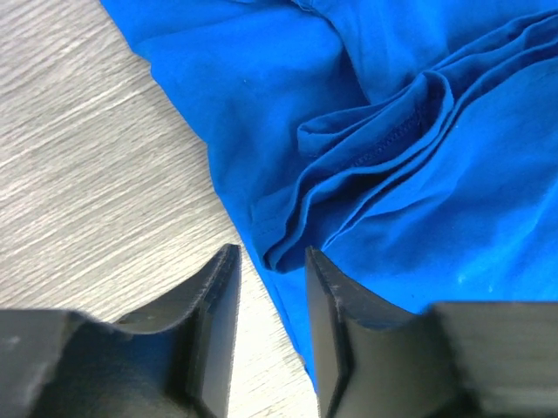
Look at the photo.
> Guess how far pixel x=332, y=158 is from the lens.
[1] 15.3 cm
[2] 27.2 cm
1
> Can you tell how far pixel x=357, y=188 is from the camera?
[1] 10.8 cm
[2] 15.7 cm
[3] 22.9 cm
2
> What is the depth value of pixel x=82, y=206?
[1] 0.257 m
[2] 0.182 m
2
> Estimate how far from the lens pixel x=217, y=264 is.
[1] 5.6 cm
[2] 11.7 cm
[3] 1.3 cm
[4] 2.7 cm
2
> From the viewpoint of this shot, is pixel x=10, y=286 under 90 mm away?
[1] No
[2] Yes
1
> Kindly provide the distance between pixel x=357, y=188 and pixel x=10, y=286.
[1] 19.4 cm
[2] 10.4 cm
1
